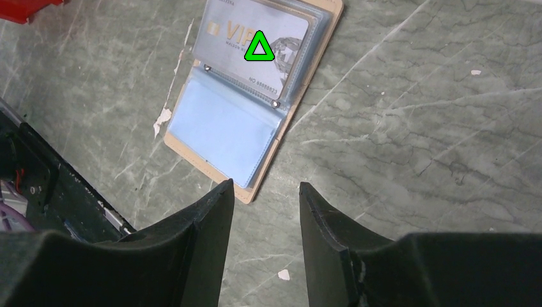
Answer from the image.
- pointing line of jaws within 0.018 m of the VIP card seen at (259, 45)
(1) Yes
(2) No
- 2
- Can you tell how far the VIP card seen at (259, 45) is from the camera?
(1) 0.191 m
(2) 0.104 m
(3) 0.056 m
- 1
